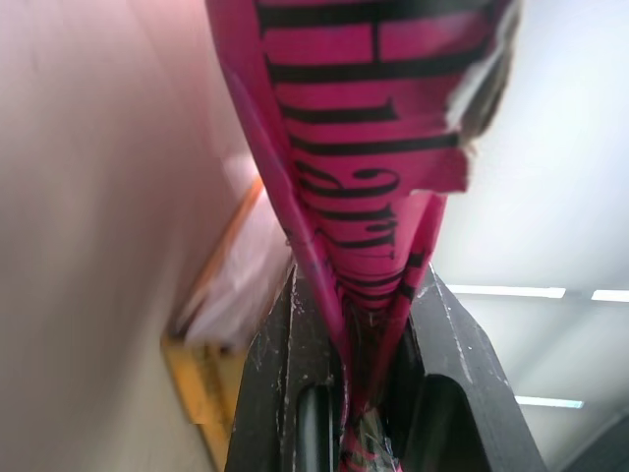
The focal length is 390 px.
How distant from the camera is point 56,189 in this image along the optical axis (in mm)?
81

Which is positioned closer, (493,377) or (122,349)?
(493,377)

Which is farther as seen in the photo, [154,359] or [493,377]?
[154,359]

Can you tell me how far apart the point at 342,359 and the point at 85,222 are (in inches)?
2.59

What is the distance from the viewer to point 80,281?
0.09 meters

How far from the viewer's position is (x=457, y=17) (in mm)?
40

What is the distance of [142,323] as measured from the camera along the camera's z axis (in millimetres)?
102

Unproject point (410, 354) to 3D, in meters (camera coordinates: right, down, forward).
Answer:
(0.016, 0.019, 0.063)

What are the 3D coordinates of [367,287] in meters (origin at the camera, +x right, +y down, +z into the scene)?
(0.008, 0.008, 0.060)

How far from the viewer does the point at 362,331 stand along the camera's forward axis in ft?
0.22

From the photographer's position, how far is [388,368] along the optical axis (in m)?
0.07

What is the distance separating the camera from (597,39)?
2.501 feet

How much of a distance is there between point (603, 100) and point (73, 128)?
101.0cm

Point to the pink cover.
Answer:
(363, 119)

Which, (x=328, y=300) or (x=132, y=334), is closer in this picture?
(x=328, y=300)

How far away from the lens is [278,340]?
66 mm
